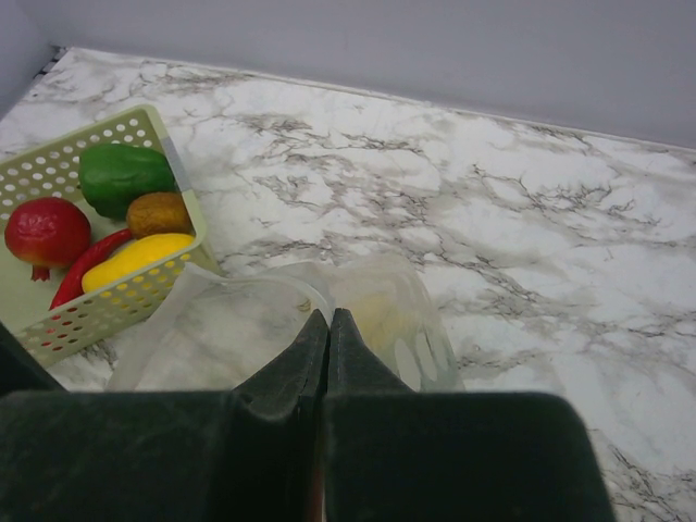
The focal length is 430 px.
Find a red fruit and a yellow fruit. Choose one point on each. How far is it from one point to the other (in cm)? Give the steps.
Red fruit: pixel (47, 233), depth ≈ 41.6 cm
Yellow fruit: pixel (144, 252), depth ≈ 40.0 cm
Difference in the image plane ≈ 10.6 cm
Depth difference = 41.6 − 40.0 = 1.6 cm
Distance = √(difference in the image plane² + depth difference²) = √(10.6² + 1.6²) = 10.7 cm
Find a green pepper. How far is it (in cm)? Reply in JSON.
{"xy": [120, 173], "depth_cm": 43.7}
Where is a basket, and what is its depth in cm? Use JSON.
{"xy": [45, 171], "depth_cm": 45.7}
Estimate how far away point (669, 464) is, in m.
0.336
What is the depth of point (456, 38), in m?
0.470
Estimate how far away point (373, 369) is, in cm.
9.2
